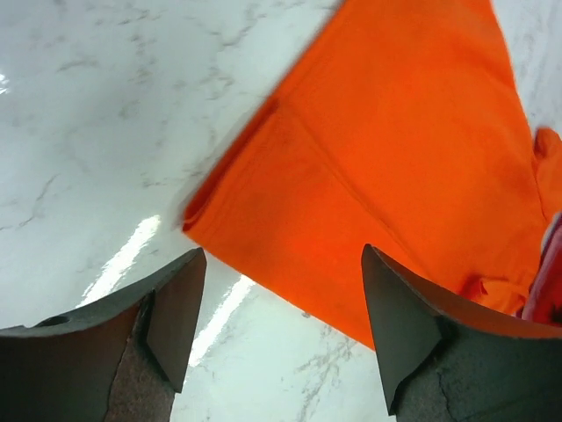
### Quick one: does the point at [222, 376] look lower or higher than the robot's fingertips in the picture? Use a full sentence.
The point at [222, 376] is lower in the picture.

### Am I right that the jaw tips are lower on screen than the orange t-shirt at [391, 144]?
Yes.

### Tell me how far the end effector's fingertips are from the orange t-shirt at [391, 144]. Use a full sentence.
From the end effector fingertips to the orange t-shirt at [391, 144] it is 19.7cm.

